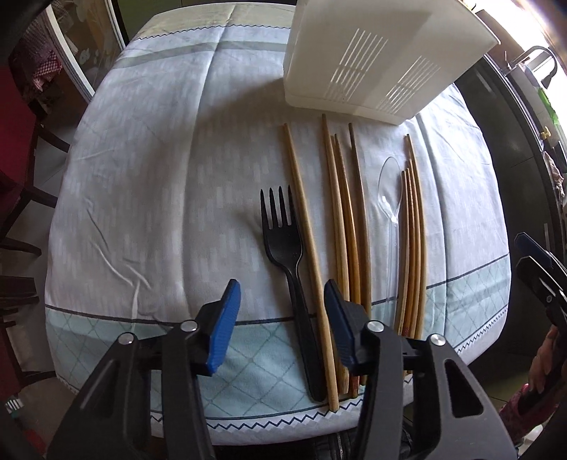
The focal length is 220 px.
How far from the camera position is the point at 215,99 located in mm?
164

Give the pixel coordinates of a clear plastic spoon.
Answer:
(390,198)

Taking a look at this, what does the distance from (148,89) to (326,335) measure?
0.912 ft

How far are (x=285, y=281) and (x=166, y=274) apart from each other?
84 mm

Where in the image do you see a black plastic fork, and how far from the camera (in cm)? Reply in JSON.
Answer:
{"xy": [285, 248], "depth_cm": 15.0}

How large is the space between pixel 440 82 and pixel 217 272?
9.33 inches

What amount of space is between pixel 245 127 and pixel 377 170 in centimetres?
12.1

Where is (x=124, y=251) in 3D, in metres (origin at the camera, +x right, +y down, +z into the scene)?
(-0.117, 0.014, 0.132)

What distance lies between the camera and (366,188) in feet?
0.565

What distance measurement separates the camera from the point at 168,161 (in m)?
0.148

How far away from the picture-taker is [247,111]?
0.547ft

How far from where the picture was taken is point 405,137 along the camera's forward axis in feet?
0.636

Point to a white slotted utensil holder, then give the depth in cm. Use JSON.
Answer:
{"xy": [372, 60], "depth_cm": 11.0}

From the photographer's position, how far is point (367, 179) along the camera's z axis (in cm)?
17.4

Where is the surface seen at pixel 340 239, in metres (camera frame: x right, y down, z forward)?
(0.043, 0.005, 0.157)

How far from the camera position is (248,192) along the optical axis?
0.508 feet

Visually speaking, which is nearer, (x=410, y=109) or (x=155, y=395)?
(x=155, y=395)

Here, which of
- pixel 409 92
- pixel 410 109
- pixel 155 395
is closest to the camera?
pixel 155 395

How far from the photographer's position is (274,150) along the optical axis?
0.537 feet

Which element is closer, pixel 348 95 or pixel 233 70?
pixel 348 95
